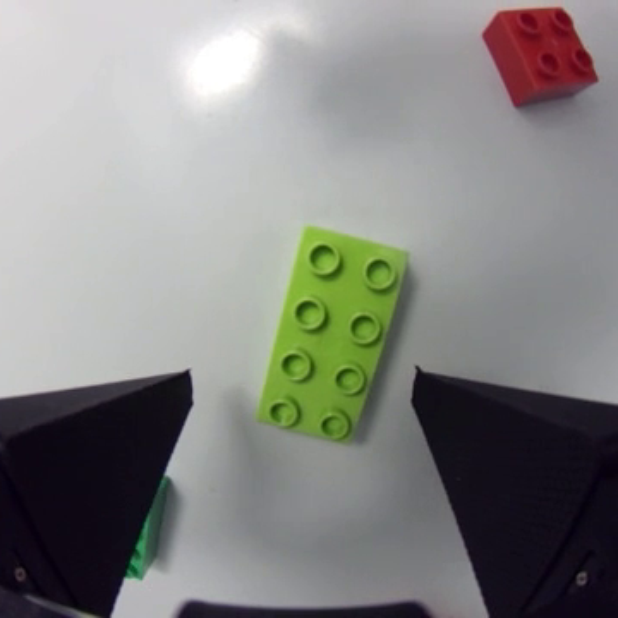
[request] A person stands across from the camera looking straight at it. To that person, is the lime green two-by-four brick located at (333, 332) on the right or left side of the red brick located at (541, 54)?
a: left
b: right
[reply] b
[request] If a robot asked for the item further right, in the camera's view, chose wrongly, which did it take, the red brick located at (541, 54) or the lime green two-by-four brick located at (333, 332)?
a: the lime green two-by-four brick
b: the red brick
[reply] a
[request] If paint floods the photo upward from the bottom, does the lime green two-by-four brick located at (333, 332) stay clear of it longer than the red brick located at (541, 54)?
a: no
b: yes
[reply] a
